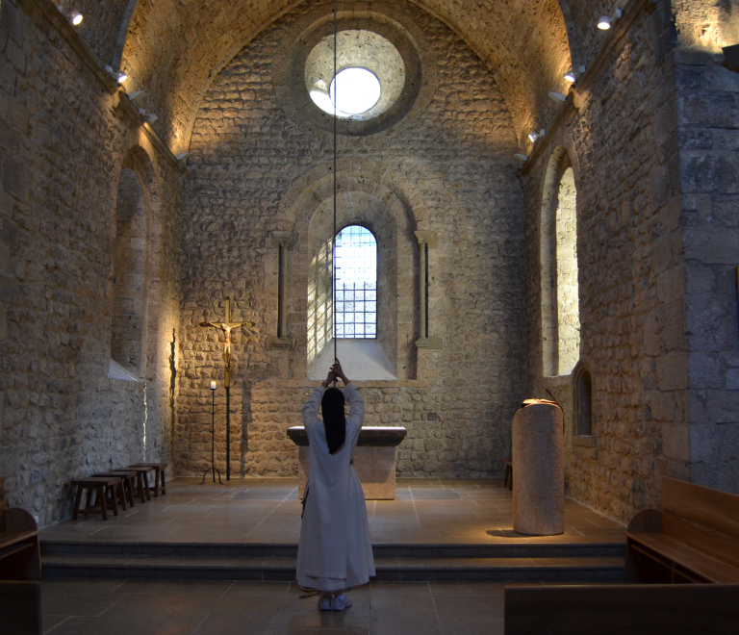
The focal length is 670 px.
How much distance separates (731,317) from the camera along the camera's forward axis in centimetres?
569

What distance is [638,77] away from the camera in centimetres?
675

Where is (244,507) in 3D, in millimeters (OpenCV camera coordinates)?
(-1458, 2223, 7832)

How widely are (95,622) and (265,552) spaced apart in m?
1.64

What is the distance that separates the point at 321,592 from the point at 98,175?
604 cm

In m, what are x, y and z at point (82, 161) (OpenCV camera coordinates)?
(-3.33, -1.81, 7.77)

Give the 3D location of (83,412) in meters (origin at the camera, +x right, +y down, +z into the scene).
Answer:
(-3.31, 1.10, 7.74)

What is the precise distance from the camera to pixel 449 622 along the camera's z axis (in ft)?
14.3

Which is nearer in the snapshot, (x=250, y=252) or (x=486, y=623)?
(x=486, y=623)

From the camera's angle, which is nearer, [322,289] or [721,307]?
[721,307]

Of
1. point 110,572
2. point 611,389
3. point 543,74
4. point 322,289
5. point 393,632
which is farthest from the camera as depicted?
point 322,289

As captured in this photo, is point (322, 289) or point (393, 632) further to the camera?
point (322, 289)

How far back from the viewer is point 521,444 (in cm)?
635

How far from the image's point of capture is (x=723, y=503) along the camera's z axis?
173 inches

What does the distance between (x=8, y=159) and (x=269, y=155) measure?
19.0ft

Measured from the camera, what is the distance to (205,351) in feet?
37.0

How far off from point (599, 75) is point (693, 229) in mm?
2848

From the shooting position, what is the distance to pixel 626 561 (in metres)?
5.14

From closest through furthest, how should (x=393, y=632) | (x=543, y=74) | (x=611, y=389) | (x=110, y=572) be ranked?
(x=393, y=632) < (x=110, y=572) < (x=611, y=389) < (x=543, y=74)

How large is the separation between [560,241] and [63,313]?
688cm

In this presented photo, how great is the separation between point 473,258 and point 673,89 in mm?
5593

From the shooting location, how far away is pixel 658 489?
6133 mm

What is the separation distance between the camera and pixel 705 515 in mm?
4609
